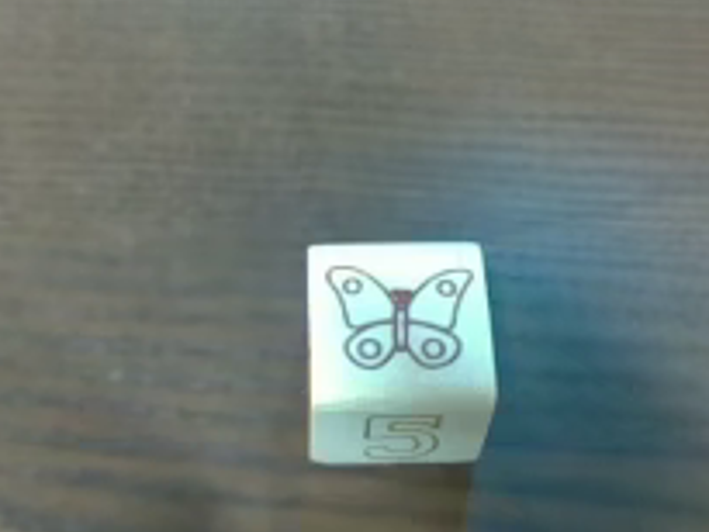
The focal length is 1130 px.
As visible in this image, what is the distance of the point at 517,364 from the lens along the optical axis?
0.219m

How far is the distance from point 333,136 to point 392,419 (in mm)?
80

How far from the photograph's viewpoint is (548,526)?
20.3 cm

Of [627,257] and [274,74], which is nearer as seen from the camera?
[627,257]

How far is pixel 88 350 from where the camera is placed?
0.217 m

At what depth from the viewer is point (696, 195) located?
239mm

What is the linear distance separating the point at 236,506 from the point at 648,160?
11.4cm

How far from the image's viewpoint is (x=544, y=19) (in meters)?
0.263

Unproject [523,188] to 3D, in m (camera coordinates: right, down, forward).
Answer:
(0.035, -0.017, 0.239)

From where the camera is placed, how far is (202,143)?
0.794 ft

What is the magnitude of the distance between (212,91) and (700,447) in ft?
0.411

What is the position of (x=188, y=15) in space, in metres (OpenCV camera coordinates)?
(-0.039, -0.059, 0.260)

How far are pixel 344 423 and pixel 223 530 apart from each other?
0.033m

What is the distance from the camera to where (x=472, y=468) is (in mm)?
208

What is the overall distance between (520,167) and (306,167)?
0.046 m

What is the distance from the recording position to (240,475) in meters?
0.206

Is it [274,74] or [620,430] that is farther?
[274,74]

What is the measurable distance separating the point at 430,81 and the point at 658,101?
0.168 feet

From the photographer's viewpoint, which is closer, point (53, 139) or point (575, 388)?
point (575, 388)

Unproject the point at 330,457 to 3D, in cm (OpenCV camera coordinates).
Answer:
(-0.5, 3.3, 19.9)

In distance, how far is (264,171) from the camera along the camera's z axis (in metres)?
0.239
